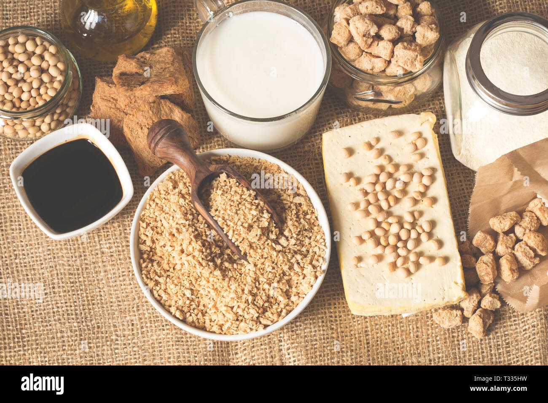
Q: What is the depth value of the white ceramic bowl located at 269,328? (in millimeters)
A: 545
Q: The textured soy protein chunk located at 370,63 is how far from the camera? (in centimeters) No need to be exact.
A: 55
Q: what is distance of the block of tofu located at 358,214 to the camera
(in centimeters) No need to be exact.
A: 58
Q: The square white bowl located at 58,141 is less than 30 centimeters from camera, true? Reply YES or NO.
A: NO
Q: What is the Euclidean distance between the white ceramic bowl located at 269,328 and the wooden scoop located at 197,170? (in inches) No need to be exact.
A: 5
